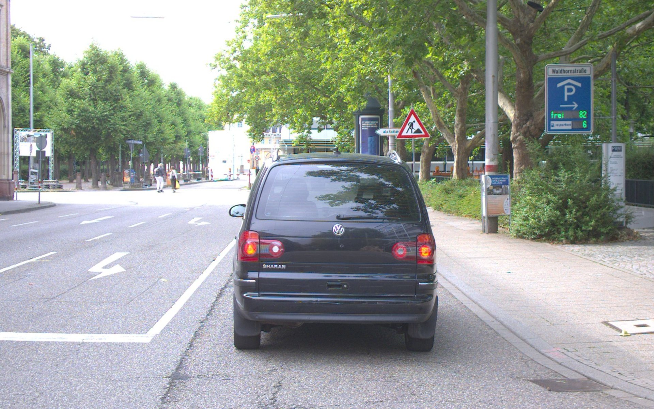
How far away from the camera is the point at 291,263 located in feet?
29.9

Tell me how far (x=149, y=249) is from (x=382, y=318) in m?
13.0

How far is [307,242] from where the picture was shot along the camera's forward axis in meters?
9.08

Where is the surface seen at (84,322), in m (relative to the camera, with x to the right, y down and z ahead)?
(-2.46, 1.24, 11.96)

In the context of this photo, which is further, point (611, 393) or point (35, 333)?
point (35, 333)

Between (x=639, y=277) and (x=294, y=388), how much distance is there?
351 inches

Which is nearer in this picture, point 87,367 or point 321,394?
point 321,394

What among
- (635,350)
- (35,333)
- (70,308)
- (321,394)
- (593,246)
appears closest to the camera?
(321,394)

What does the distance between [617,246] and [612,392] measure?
538 inches

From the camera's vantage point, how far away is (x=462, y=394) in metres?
8.62

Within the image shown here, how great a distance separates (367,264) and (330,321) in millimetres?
523

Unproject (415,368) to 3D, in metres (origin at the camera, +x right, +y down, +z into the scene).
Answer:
(0.75, 1.39, 9.72)

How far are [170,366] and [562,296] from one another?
658 cm

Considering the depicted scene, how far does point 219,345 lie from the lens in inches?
424

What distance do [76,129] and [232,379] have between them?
70443 millimetres

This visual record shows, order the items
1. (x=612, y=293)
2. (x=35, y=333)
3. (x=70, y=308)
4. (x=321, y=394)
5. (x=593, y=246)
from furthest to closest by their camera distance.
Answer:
(x=593, y=246) > (x=612, y=293) > (x=70, y=308) > (x=35, y=333) > (x=321, y=394)

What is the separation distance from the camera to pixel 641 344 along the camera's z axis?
10.8 meters

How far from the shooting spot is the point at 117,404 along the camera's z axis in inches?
316

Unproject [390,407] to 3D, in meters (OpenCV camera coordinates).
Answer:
(0.46, 1.42, 8.07)

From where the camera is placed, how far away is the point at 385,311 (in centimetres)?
903

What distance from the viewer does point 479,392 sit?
28.6 feet

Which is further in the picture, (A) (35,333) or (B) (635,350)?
(A) (35,333)

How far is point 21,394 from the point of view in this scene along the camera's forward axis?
329 inches
